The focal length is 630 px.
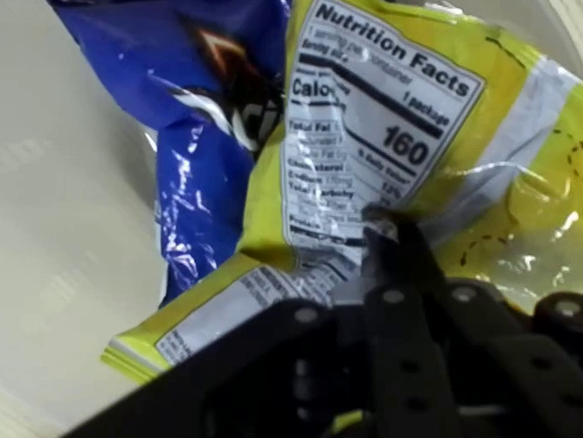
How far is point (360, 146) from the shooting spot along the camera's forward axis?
0.529 feet

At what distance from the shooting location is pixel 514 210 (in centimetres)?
16.2

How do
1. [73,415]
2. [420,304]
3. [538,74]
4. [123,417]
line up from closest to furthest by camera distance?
[123,417] → [420,304] → [538,74] → [73,415]

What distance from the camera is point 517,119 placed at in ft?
0.508

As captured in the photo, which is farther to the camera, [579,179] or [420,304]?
[579,179]

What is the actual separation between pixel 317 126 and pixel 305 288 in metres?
0.043

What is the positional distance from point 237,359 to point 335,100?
3.03 inches

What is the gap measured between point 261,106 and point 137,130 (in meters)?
0.094

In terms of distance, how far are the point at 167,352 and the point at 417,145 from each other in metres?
0.082

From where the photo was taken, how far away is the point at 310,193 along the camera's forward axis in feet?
0.553

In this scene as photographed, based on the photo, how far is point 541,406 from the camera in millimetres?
90

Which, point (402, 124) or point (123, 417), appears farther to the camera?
point (402, 124)

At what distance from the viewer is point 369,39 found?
0.153 m

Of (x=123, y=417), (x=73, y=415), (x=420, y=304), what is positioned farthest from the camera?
(x=73, y=415)

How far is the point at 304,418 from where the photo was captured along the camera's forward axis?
0.124 m

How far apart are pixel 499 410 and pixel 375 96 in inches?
3.29

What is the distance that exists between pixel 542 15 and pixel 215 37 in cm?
11.3

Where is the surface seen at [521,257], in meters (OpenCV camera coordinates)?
(0.060, 0.010, 0.166)

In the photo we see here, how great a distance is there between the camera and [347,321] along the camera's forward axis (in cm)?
12.7

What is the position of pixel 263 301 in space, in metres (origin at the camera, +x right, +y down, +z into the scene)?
(-0.008, 0.022, 0.169)

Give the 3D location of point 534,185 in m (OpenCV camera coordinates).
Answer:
(0.061, -0.008, 0.159)

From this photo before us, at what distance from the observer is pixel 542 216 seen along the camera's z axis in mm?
161

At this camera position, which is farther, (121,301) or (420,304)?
(121,301)
